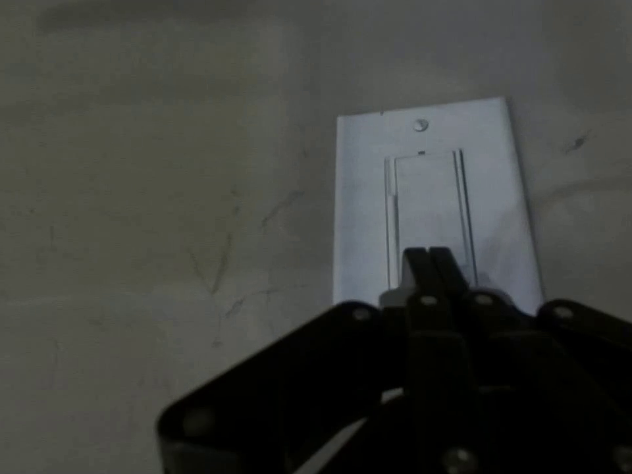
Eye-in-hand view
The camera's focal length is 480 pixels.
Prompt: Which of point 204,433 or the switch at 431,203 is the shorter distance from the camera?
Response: point 204,433

